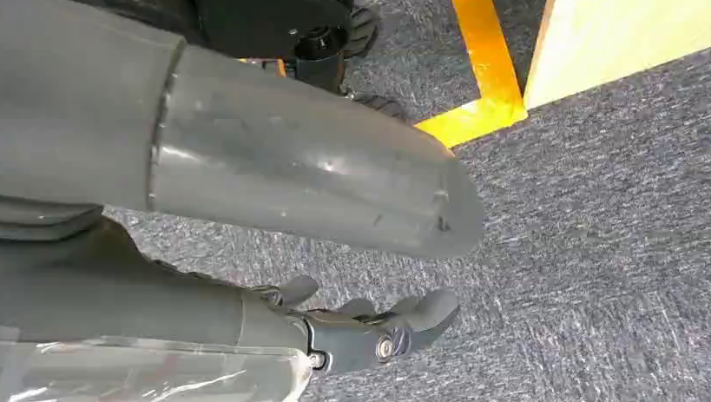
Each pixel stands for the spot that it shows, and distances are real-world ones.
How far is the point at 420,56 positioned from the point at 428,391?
0.584 meters

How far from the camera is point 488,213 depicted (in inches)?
24.45

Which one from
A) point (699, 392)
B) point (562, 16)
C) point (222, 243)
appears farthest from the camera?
point (222, 243)

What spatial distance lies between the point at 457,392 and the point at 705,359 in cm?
35.5

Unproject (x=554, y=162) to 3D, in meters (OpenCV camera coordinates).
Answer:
(0.316, -0.061, 0.593)

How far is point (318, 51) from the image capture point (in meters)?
0.330

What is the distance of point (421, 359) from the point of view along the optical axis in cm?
64.4

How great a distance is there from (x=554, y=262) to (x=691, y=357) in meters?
0.221

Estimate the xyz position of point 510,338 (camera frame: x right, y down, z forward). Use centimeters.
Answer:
(25.2, 22.3, 60.2)

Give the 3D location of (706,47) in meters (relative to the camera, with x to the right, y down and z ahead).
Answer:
(0.505, -0.222, 0.536)

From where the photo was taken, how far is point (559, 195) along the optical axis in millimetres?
589

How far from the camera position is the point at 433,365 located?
638 millimetres

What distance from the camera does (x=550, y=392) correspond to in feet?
1.903

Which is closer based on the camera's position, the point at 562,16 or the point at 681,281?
the point at 562,16

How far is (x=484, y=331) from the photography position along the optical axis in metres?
0.615

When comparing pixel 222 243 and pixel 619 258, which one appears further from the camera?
pixel 222 243

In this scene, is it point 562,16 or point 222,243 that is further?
point 222,243

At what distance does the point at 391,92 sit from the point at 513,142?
230mm

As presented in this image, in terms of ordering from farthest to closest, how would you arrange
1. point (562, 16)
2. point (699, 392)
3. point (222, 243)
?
point (222, 243)
point (699, 392)
point (562, 16)

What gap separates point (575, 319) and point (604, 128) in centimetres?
30.0

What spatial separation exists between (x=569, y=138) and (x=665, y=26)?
0.194 metres

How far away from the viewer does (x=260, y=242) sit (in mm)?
751

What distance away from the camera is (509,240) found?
60.9cm
